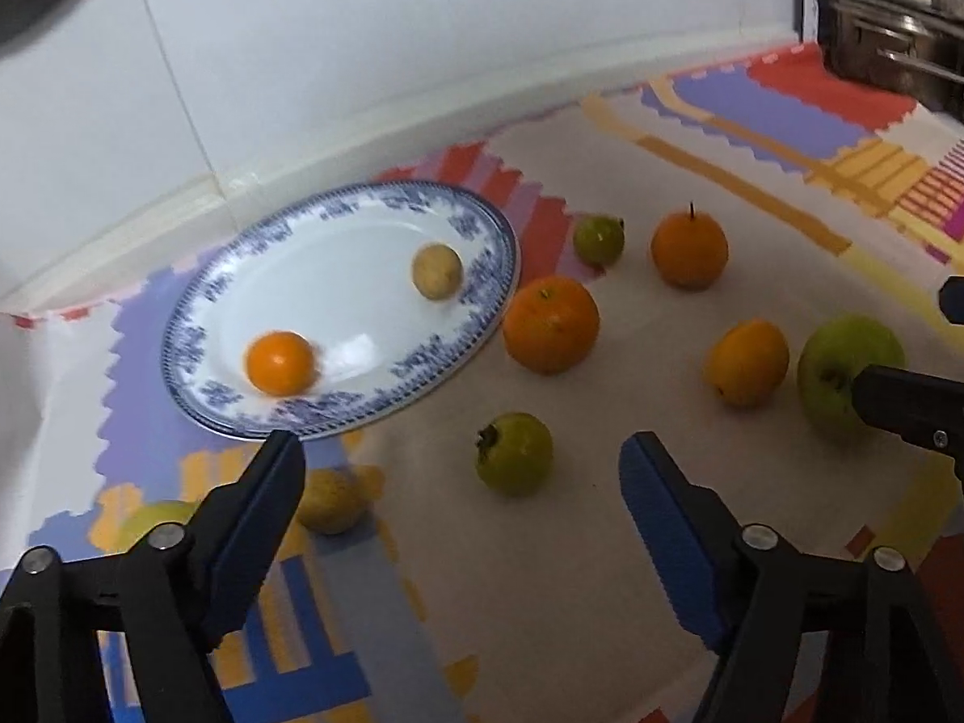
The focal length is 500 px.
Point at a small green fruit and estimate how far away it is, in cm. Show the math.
Pixel: (514, 454)
Endpoints: (476, 455), (553, 455)
Span in the image = 553 - 476 = 77 px
Actual span ~ 2.6 cm
Depth = focal length * actual span / span in the image = 500 * 2.6 / 77 = 16.9 cm
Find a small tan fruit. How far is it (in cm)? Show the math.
Pixel: (437, 271)
Endpoints: (437, 242), (437, 302)
Span in the image = 302 - 242 = 60 px
Actual span ~ 3.0 cm
Depth = focal length * actual span / span in the image = 500 * 3.0 / 60 = 25.0 cm
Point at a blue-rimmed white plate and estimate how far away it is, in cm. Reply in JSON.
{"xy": [466, 235], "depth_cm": 28.4}
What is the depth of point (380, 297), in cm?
26.8
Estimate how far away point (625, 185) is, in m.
0.315
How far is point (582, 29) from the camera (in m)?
0.384
